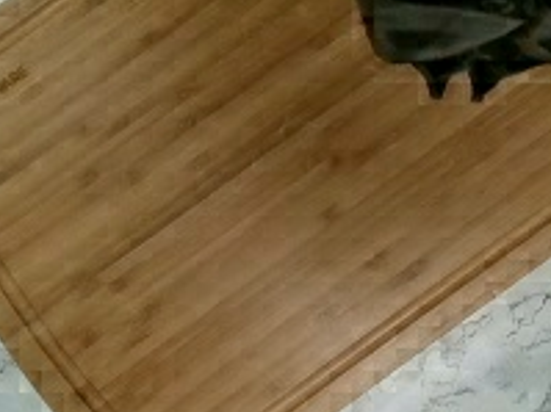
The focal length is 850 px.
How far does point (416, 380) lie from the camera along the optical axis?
0.46m

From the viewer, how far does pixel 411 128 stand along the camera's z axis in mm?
462

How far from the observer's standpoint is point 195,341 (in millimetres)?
462

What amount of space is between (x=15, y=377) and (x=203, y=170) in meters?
0.16

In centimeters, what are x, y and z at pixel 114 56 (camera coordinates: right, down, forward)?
(-9.0, -8.4, 48.8)

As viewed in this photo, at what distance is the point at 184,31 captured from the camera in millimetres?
485

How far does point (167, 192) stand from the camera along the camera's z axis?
47.4 centimetres

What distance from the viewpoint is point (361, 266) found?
1.499ft

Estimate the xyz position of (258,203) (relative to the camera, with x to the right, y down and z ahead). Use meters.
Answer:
(-0.009, -0.001, 0.467)

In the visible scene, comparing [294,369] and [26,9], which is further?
[26,9]

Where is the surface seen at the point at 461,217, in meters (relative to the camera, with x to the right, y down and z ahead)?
(0.099, 0.006, 0.453)

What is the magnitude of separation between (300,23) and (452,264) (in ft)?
0.52

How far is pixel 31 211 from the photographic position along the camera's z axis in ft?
1.58

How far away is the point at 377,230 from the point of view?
18.03 inches

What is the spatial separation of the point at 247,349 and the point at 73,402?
9.9 cm

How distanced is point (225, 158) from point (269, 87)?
47mm

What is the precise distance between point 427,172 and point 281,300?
0.344ft

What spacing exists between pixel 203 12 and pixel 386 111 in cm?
11.7

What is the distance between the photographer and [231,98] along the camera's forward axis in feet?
1.56
